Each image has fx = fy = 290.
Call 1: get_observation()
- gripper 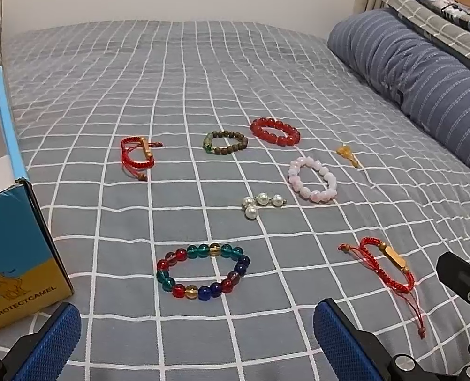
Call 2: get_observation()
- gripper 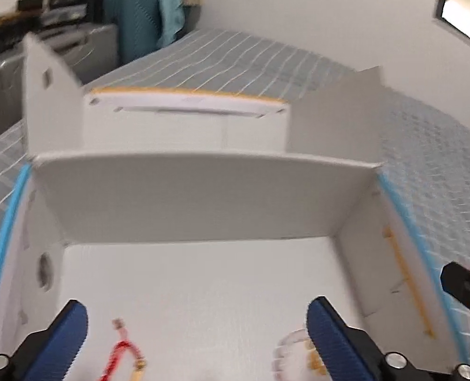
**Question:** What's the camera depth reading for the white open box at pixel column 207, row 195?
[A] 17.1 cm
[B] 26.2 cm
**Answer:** B

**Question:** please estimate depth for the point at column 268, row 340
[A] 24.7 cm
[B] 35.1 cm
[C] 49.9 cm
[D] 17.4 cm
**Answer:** A

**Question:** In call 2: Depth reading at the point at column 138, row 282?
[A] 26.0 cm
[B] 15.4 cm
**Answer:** A

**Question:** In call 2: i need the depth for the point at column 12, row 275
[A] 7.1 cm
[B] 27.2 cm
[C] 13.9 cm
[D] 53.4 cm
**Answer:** C

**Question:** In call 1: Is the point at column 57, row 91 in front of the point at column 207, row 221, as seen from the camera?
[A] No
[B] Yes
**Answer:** A

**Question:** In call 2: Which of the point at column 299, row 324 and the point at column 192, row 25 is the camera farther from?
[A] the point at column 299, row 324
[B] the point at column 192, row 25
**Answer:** B

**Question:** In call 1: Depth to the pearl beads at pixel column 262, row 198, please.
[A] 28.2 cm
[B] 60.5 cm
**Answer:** A

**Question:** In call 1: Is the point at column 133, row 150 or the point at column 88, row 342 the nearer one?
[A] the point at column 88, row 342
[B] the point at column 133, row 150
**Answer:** A

